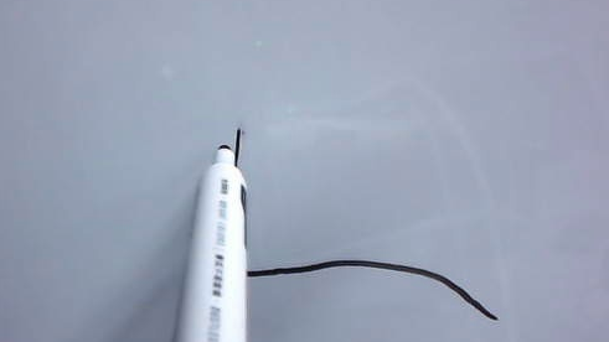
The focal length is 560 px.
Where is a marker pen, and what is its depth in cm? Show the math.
Pixel: (218, 301)
Opposite edges: (178, 314), (246, 324)
Span in the image = sqrt((246 - 178)**2 + (324 - 314)**2) = 69 px
Actual span ~ 1.3 cm
Distance = focal length * actual span / span in the image = 560 * 1.3 / 69 = 10.6 cm
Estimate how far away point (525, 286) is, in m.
0.172
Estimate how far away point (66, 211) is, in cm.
21.9
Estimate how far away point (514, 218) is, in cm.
16.7
